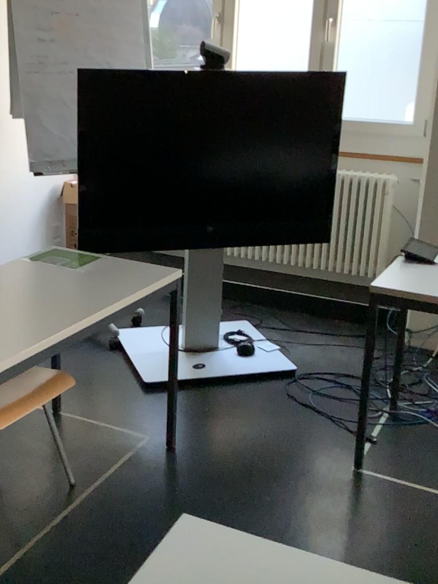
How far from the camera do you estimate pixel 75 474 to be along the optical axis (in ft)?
9.74

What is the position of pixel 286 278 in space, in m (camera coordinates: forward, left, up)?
(4.88, -0.40, 0.08)

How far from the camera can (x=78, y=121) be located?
12.2 feet

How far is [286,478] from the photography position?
3062 millimetres

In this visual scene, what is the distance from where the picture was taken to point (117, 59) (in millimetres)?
4085

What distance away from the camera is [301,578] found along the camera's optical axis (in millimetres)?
1365

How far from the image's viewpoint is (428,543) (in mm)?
2699

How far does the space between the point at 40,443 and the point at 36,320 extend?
887 mm

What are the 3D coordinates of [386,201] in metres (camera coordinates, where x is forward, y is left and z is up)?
(4.77, -0.96, 0.52)

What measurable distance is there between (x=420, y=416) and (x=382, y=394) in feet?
0.79

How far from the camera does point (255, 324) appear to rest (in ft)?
15.0

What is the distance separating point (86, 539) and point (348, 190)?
2794mm

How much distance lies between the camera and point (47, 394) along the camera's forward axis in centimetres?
238

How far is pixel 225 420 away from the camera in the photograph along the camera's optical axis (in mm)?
3480

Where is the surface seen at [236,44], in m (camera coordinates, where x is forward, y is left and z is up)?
(4.89, -0.11, 1.50)
